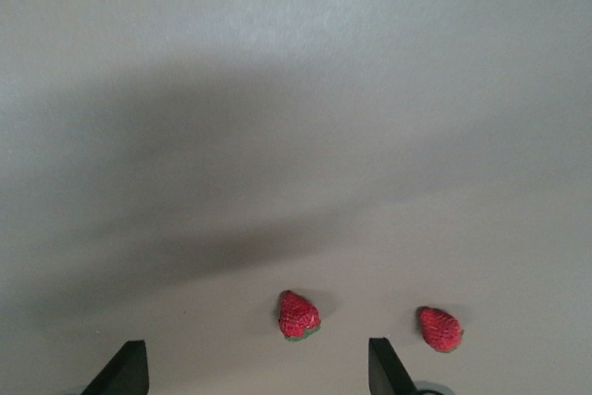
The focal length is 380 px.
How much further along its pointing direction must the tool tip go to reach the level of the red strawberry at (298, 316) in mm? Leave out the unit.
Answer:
114
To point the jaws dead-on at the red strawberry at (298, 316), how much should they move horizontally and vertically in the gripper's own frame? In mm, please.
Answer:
right: 24, down: 34
